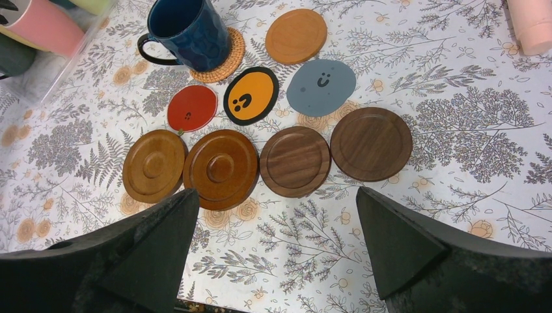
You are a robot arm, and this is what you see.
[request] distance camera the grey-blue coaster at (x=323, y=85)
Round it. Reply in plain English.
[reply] The grey-blue coaster at (x=323, y=85) appears at a camera distance of 37 centimetres.
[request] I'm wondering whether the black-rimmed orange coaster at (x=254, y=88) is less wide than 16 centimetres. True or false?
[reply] true
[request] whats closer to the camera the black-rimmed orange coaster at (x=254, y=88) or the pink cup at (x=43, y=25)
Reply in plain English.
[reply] Looking at the black-rimmed orange coaster at (x=254, y=88) and the pink cup at (x=43, y=25), what sits nearer the lens is the black-rimmed orange coaster.
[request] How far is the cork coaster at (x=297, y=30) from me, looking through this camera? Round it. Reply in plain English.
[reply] The cork coaster at (x=297, y=30) sits 40 centimetres from the camera.
